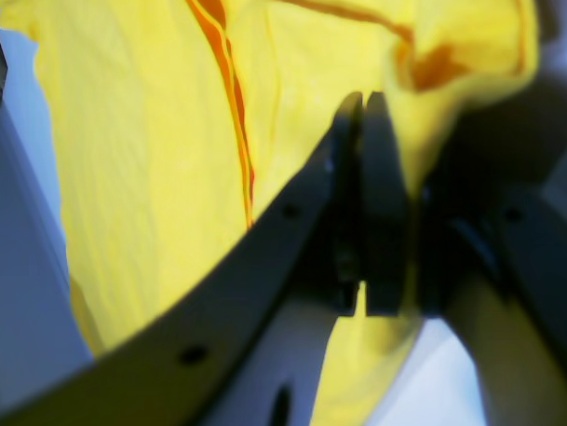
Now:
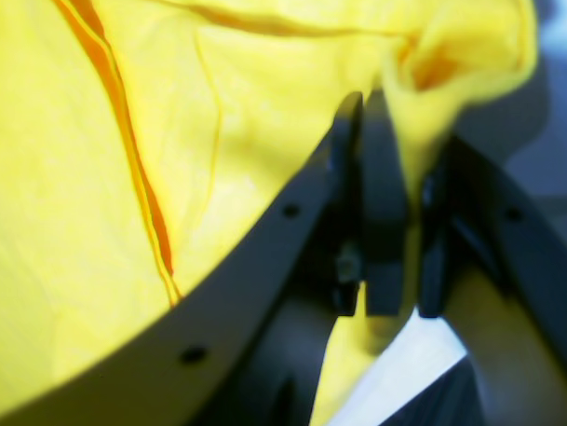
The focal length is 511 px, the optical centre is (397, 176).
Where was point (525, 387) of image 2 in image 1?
on the gripper
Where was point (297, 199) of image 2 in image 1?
on the gripper
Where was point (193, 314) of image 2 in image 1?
on the gripper
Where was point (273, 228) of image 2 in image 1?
on the gripper
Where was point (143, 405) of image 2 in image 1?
on the gripper
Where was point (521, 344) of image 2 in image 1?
on the gripper
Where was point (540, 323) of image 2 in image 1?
on the gripper
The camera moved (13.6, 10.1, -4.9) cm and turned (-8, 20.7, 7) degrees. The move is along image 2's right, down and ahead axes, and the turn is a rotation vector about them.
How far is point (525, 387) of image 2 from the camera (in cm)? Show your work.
In image 1: it moves with the camera, so can't triangulate
Depth ≈ 6.8 cm
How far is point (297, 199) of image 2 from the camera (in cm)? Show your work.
In image 1: it moves with the camera, so can't triangulate
Depth ≈ 8.6 cm
